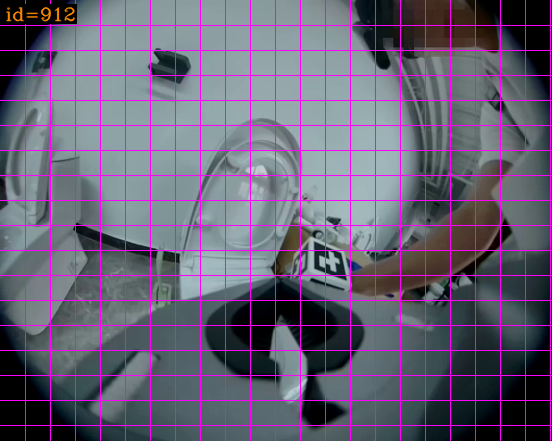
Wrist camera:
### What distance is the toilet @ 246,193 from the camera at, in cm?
46.5 cm

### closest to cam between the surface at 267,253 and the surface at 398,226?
the surface at 267,253

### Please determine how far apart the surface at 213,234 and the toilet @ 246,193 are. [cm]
18.6 cm

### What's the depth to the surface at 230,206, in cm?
44.6 cm

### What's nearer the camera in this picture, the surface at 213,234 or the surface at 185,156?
the surface at 213,234

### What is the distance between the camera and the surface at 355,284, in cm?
17.5 cm

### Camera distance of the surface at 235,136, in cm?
35.0 cm

